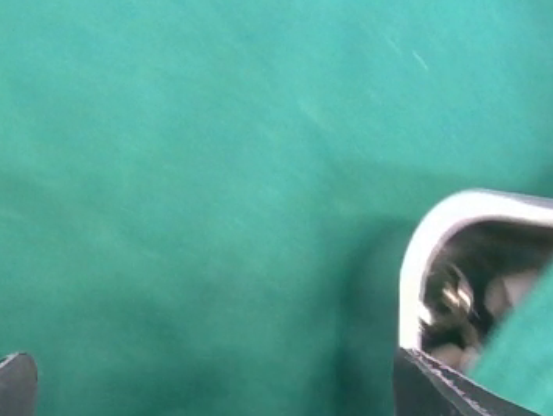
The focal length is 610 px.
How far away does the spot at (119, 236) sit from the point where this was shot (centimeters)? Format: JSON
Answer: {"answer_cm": 18.2}
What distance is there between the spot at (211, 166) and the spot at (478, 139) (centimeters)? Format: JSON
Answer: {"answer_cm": 11.1}
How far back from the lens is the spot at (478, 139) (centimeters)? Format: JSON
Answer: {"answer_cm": 24.4}
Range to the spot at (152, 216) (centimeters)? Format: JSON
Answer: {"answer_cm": 18.6}
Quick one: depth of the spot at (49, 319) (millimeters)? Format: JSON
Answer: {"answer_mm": 170}
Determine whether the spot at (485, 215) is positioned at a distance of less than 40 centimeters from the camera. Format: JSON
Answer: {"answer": true}
